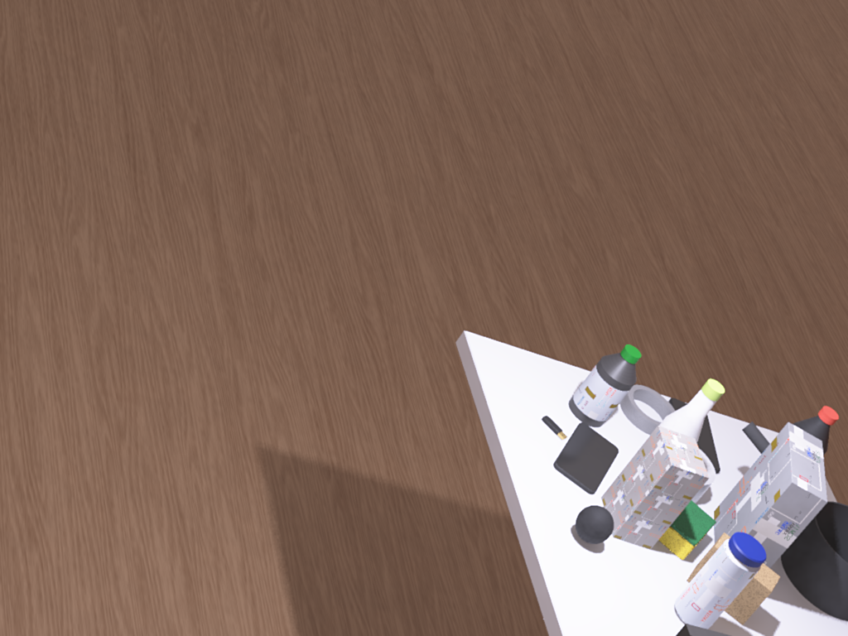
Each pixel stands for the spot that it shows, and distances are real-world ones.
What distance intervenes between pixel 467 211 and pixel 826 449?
1921 mm

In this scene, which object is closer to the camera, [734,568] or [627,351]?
[734,568]

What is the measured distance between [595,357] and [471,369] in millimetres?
1692

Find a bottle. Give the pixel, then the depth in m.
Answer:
[605, 387], 3.480 m

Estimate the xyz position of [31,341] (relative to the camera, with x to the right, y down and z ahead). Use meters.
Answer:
(-0.717, 0.043, 4.075)

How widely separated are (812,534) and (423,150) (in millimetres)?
2234

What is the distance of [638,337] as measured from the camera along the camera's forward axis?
17.494 feet

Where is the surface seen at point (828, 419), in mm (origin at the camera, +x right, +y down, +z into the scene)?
(643, 161, 3546)

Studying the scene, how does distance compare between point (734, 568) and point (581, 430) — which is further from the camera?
point (581, 430)

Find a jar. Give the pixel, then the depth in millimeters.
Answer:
[720, 580], 3188 millimeters

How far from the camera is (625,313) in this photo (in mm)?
5390

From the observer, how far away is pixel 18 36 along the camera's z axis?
15.983 feet

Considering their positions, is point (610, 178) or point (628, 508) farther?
point (610, 178)

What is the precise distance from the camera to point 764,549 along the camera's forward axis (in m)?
3.352

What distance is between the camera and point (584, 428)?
11.447 ft

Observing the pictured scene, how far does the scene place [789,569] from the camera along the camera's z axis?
3.490m

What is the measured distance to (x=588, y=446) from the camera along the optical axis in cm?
345.4

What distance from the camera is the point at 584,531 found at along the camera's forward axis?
10.614 feet

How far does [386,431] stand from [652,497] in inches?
49.74
